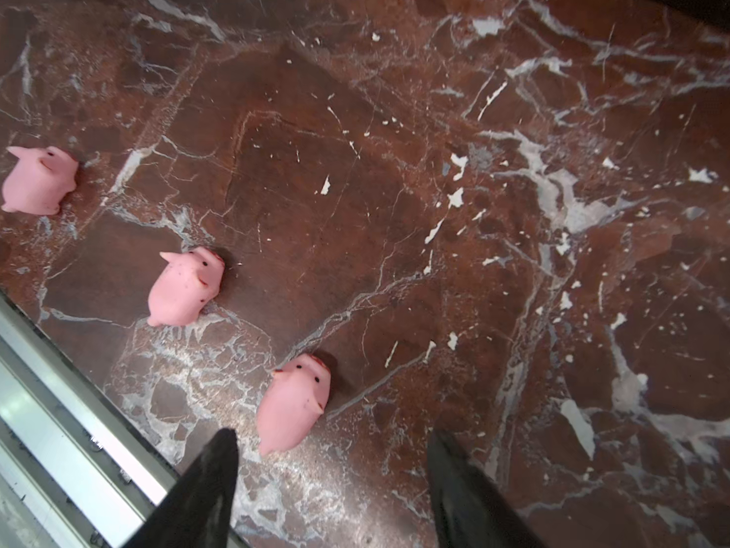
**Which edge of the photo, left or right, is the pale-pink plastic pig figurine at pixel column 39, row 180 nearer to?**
left

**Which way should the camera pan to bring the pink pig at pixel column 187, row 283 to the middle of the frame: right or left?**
left

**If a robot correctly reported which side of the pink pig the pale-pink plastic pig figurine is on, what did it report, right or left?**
left

